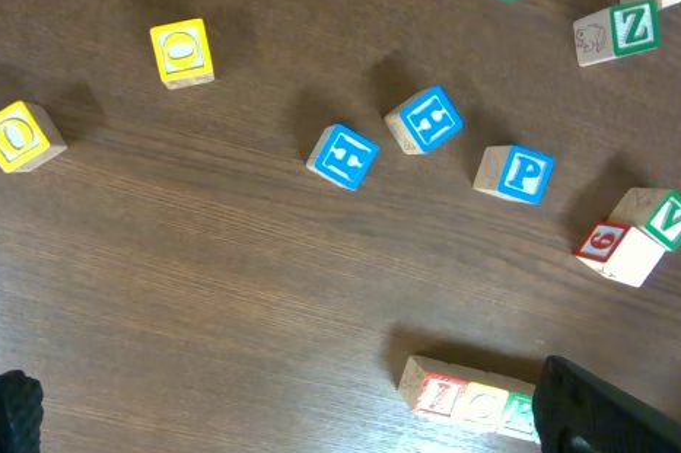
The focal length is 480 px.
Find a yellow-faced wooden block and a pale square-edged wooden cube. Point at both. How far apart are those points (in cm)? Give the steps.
Yellow-faced wooden block: at (479, 408), depth ~ 31.1 cm
Pale square-edged wooden cube: at (620, 251), depth ~ 30.4 cm
Gap in the image plane ~ 13.7 cm
Depth gap = 31.1 - 30.4 = 0.7 cm
Total distance = sqrt(gap in the image plane**2 + depth gap**2) = sqrt(13.7**2 + 0.7**2) = 13.7 cm
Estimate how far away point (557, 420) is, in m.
0.083
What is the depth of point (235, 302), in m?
0.318
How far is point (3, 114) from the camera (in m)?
0.261
